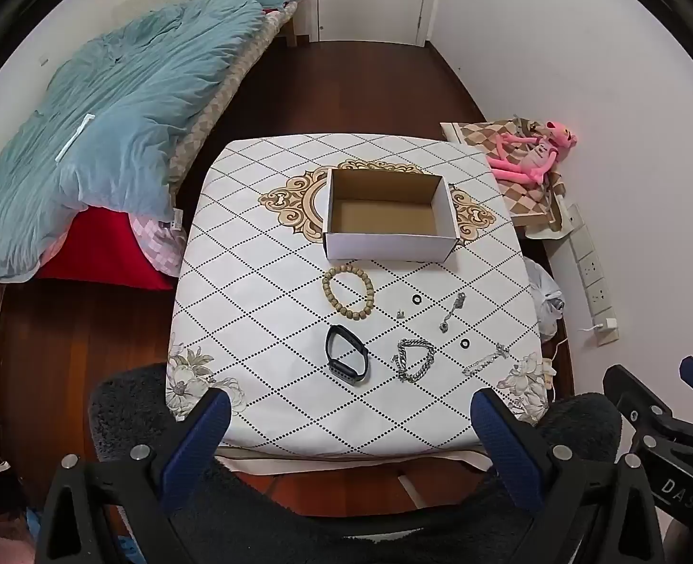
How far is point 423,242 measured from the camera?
377 mm

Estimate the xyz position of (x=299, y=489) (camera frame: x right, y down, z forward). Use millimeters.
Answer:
(-129, 549, 631)

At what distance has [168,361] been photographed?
35.6 cm

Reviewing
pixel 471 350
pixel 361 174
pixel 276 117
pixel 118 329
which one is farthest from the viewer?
pixel 276 117

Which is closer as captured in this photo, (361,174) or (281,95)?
(361,174)

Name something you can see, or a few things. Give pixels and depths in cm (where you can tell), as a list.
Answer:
- small charm (400, 315): 39.4 cm
- table (270, 315): 39.0 cm
- pink plush toy (533, 150): 75.3 cm
- black wristband (347, 355): 36.9 cm
- silver chain bracelet (413, 360)
- wooden bead bracelet (348, 291)

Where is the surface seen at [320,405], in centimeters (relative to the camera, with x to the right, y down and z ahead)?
(-3.3, 15.4, 34.1)

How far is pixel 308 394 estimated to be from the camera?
1.138 ft

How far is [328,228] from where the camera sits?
0.378 metres

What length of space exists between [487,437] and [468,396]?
30.1cm

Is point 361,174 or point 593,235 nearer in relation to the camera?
point 361,174

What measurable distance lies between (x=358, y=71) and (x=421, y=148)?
1465 millimetres

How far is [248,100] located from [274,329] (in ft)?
5.013

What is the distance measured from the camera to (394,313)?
39.5 cm

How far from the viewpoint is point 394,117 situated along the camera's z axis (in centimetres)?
129.4

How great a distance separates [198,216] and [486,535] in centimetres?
62.1

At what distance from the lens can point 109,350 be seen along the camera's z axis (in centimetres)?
79.3

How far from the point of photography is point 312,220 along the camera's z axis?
1.499 feet
